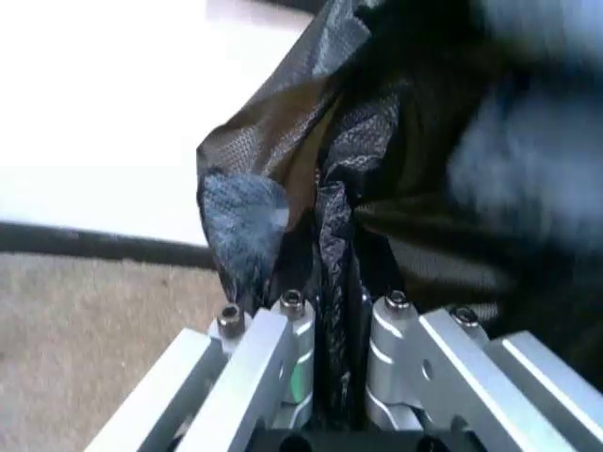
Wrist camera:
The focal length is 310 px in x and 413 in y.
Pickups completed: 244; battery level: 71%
Input: Looking at this photo, is the point at (132, 73) or the point at (157, 427) farther from where the picture was taken?
Output: point at (132, 73)
Input: How much greater is the camera distance to the point at (79, 67) than to the garbage bag seen at (329, 188) in cm?
Output: 25.1
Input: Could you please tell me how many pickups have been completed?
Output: So far, 244 pickups have been completed.
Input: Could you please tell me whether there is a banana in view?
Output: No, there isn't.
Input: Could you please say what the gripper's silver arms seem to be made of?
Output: They seem to be made of metal.
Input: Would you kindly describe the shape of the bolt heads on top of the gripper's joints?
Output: Round, like short cylinders
